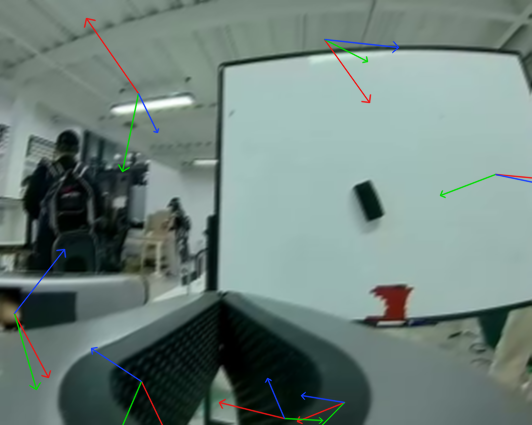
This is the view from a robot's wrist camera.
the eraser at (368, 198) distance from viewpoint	0.66 m.
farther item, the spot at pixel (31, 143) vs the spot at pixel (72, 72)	The spot at pixel (31, 143).
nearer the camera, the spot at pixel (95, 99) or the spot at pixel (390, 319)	The spot at pixel (390, 319).
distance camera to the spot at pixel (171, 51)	2.00 m.
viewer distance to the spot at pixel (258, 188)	0.73 m.
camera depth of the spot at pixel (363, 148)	0.69 m.
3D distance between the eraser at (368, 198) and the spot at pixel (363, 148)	0.14 m.
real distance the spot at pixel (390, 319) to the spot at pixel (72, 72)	3.33 m.
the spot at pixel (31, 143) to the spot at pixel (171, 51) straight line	2.39 m.
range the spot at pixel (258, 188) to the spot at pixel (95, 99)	3.15 m.
